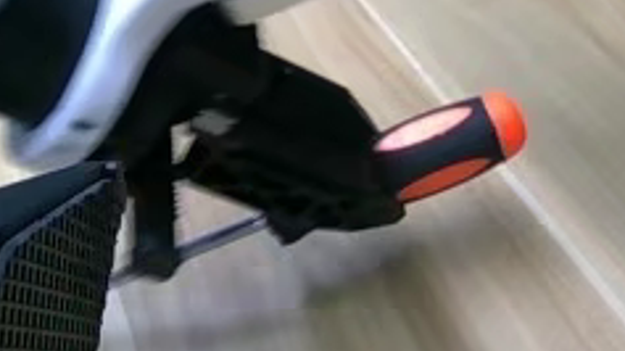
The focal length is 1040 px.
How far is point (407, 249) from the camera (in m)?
0.371
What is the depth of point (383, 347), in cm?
34.1
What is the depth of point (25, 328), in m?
0.077
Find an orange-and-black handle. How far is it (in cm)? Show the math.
Location: (452, 143)
Opposite edges: (383, 172), (522, 116)
Size in the image = √((522 - 383)² + (172 - 116)²) = 150 px
Real size ≈ 4.9 cm
Distance = focal length × real size / size in the image = 1040 × 4.9 / 150 = 34.0 cm
